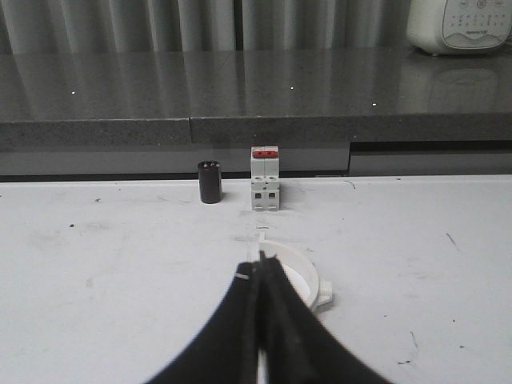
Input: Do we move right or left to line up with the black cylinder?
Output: Left
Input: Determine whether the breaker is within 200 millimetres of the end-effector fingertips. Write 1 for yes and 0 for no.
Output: 0
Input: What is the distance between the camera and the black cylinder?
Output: 502 millimetres
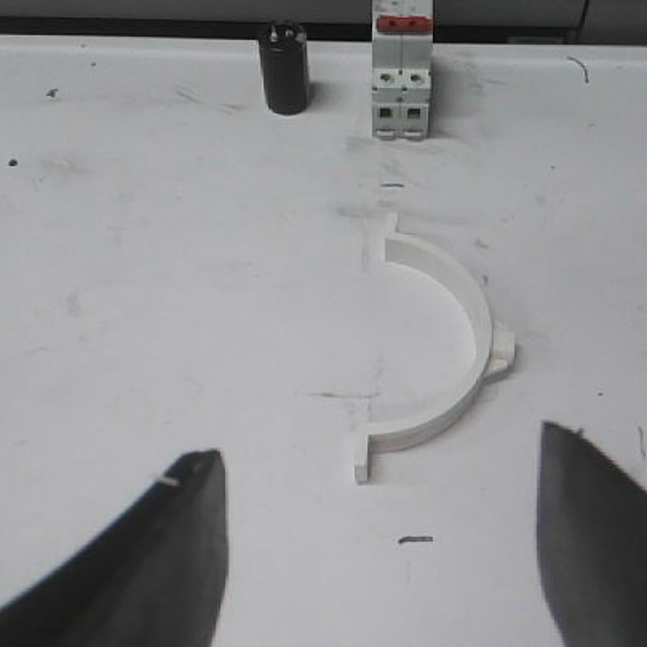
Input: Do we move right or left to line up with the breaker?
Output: Right
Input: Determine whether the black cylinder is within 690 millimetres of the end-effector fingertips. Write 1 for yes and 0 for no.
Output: 1
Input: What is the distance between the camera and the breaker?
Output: 459 millimetres
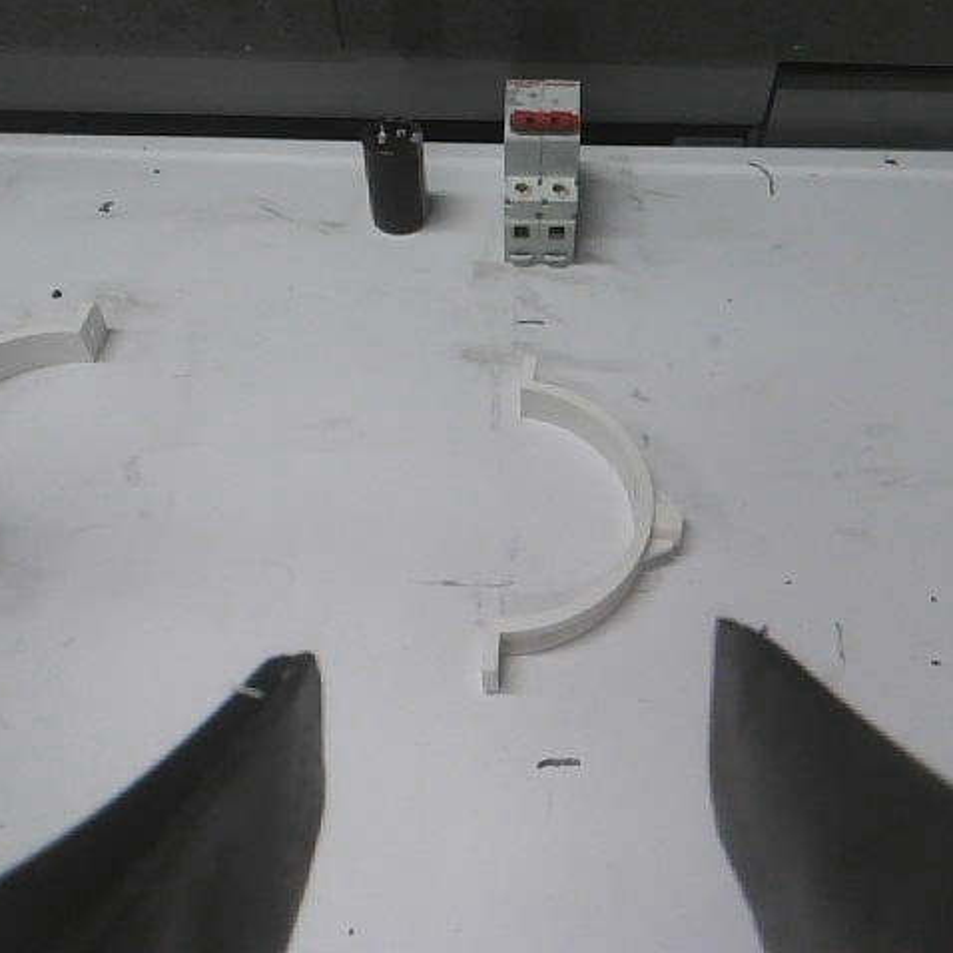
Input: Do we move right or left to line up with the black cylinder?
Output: Left
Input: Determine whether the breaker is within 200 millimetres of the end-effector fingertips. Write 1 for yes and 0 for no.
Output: 0
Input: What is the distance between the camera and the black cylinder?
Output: 474 millimetres
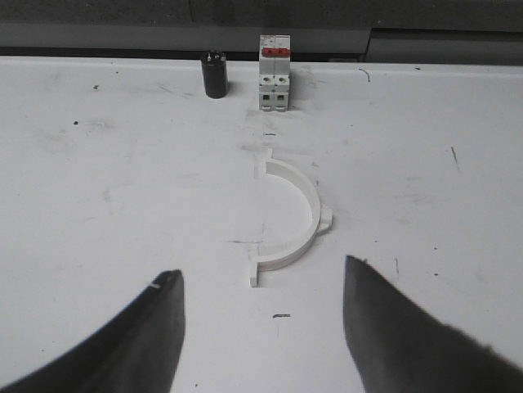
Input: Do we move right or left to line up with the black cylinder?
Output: Left
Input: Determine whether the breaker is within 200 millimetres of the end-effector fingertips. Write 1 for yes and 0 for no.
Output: 0
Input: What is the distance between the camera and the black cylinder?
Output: 475 millimetres
